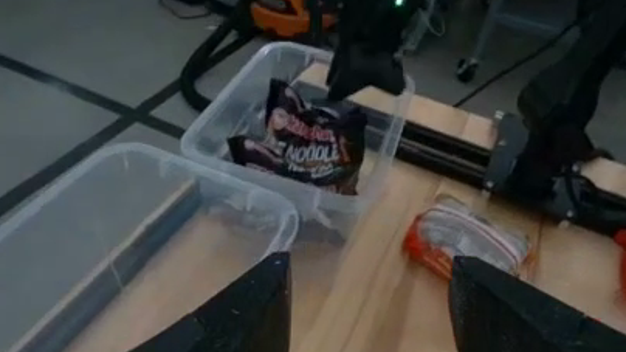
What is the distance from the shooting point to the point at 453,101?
8.581 feet

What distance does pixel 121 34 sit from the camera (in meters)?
2.628

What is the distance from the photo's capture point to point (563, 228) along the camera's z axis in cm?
63.9

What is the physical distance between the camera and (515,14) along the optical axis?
9.914 ft

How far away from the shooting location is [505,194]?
25.95 inches

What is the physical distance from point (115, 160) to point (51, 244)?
8.5 centimetres

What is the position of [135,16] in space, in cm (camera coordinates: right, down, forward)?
(-96.9, -87.2, 280.3)

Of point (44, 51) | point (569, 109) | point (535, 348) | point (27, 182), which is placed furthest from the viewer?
point (44, 51)

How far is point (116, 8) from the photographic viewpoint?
284.0cm

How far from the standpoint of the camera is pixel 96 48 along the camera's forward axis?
249.6 centimetres

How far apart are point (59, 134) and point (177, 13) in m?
1.185

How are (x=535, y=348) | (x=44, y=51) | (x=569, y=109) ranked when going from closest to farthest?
(x=535, y=348), (x=569, y=109), (x=44, y=51)

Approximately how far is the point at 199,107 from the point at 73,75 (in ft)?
2.031

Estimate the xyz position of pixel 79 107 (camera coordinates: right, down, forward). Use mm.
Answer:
(-975, -284, 2141)

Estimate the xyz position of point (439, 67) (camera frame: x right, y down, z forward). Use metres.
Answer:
(0.728, -0.622, 2.883)

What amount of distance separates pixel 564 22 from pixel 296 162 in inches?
123.70

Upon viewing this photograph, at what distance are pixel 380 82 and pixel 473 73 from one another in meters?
2.536

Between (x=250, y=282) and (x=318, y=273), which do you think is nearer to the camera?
(x=250, y=282)

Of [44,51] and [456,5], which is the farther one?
[456,5]

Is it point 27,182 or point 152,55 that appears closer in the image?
point 27,182

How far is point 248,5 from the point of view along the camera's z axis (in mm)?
2744

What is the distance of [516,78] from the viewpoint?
2854 millimetres

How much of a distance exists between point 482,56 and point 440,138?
251.8 cm
